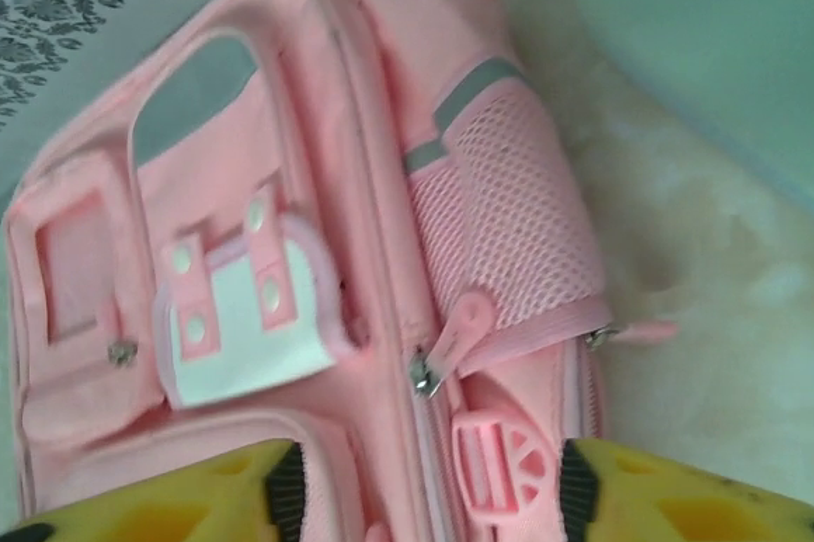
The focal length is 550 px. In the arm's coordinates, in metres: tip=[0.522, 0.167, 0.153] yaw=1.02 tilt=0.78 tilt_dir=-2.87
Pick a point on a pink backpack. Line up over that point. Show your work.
Pink backpack: at (350, 271)
Where the gripper would land: (589, 392)
Offset right in the picture ~ -0.088 m
Offset up in the picture ~ 0.036 m
Picture right, in the arm's axes = (cos(yaw), sin(yaw)) = (cos(1.02), sin(1.02)) = (0.523, 0.852)
Picture up, in the arm's axes = (-sin(yaw), cos(yaw)) = (-0.852, 0.523)
Move = offset right * picture right + offset up * picture up = -0.088 * (0.523, 0.852) + 0.036 * (-0.852, 0.523) = (-0.077, -0.056) m
Target = tip + move = (0.522, 0.167) + (-0.077, -0.056) = (0.445, 0.111) m
Distance to move = sqrt((-0.077)**2 + (-0.056)**2) = 0.095 m
Lined up before moving (within 0.02 m)? 0.095 >= 0.02, so no
